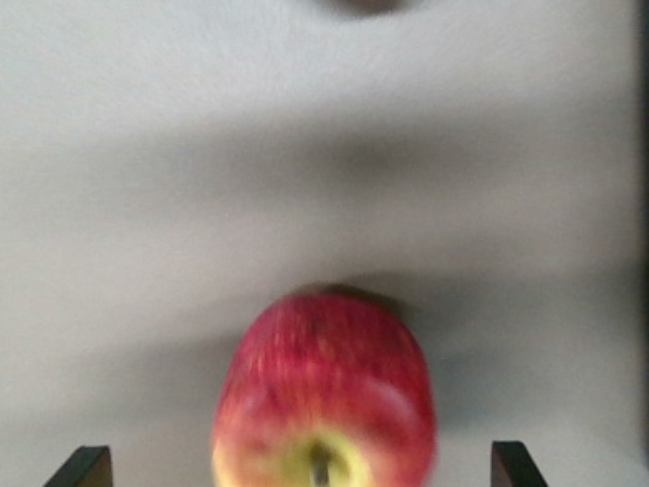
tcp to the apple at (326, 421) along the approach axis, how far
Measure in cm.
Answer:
0.7 cm
